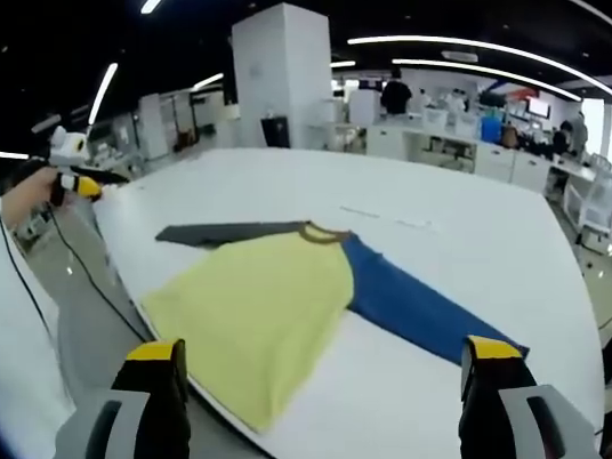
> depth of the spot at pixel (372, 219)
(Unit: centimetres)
about 61.8cm
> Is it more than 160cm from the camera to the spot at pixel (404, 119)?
yes
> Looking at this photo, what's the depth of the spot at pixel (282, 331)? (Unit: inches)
about 13.7in
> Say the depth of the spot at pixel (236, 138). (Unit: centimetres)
about 361.4cm
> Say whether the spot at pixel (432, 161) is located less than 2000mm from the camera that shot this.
no
